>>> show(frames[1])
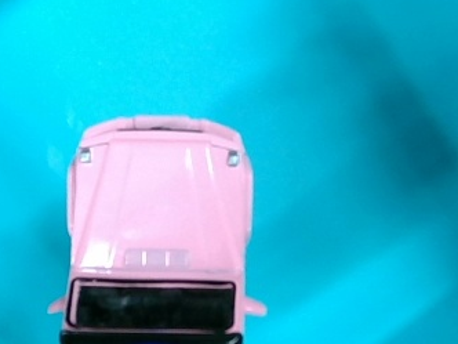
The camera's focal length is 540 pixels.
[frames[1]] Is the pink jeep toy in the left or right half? Left.
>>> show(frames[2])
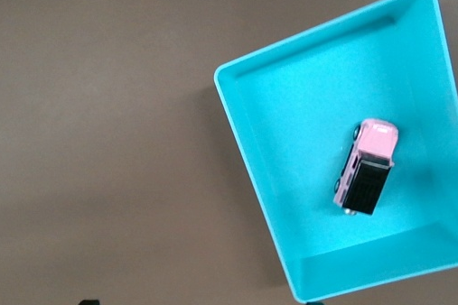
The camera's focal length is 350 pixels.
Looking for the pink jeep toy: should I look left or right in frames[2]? Right.
